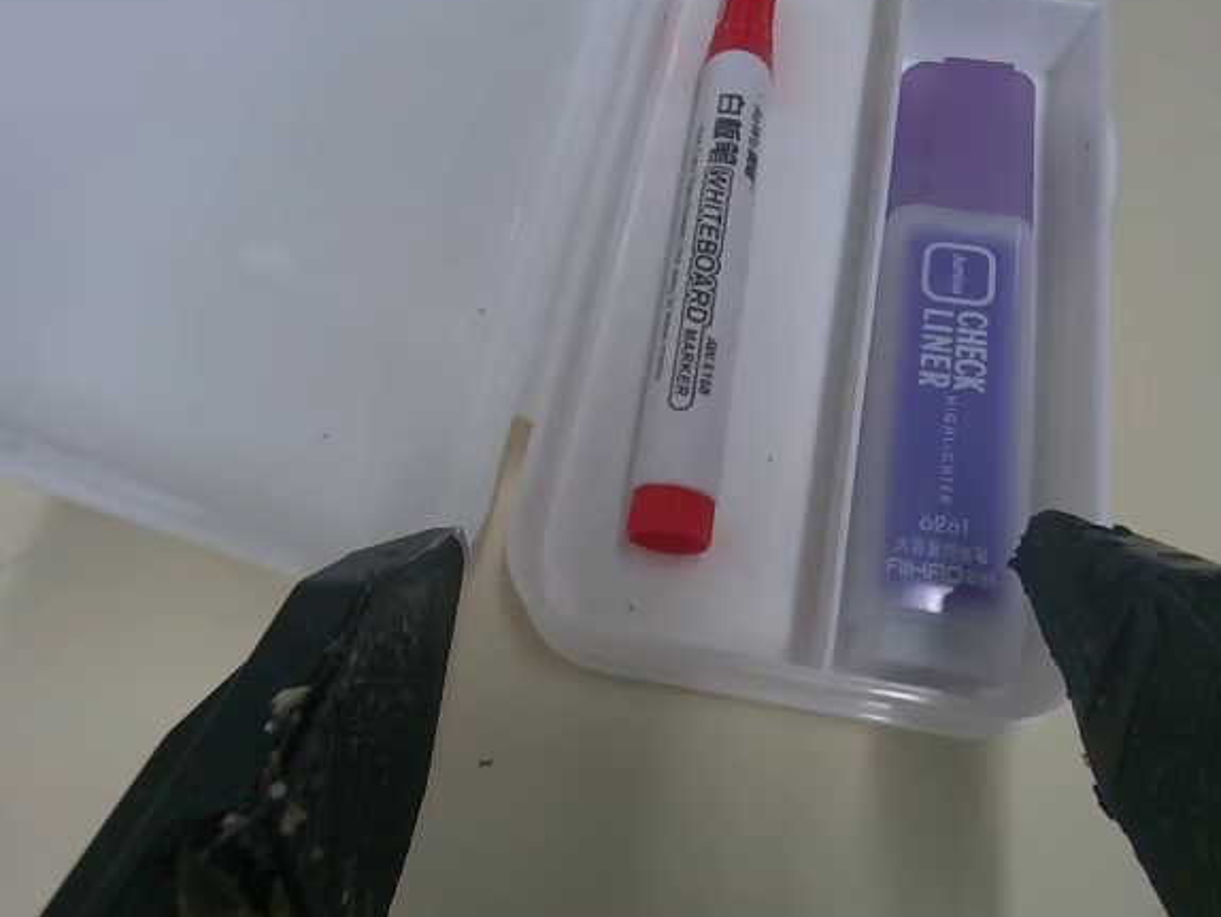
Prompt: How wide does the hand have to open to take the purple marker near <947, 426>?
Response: 28 millimeters

